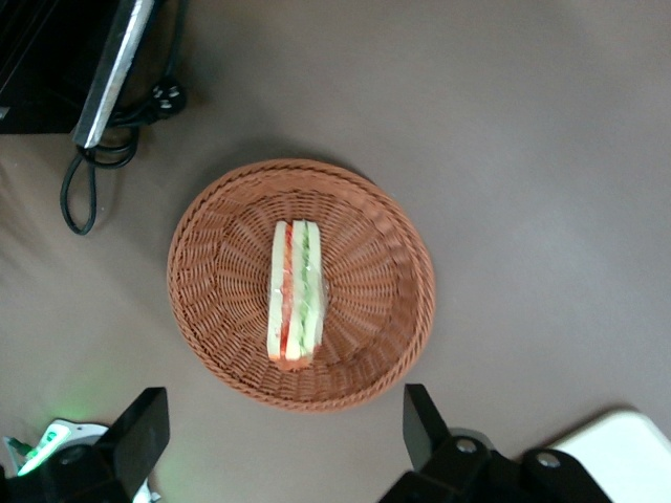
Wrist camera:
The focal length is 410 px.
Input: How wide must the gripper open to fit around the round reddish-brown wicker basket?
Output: 11.4 inches
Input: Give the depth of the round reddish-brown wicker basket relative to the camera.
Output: 18.1 inches
